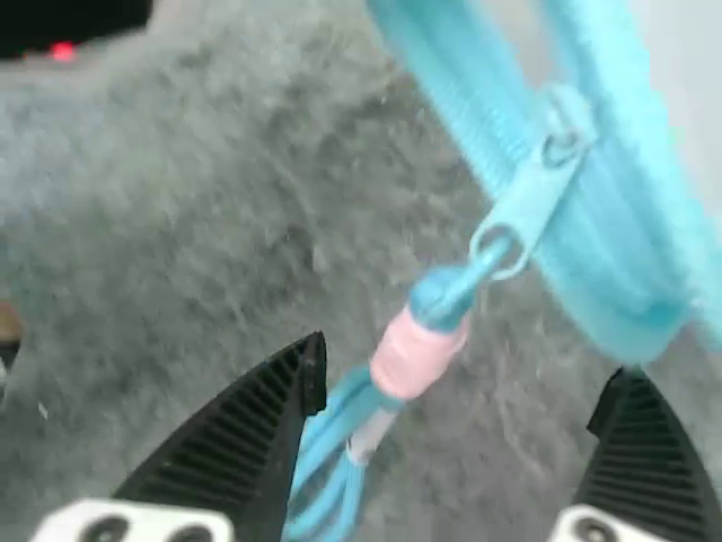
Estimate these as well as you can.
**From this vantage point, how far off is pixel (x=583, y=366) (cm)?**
I'd estimate 18.9 centimeters.

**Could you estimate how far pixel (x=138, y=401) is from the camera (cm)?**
It's roughly 17.6 centimeters from the lens.

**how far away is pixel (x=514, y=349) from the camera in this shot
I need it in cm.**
Roughly 18.7 centimeters from the viewpoint.

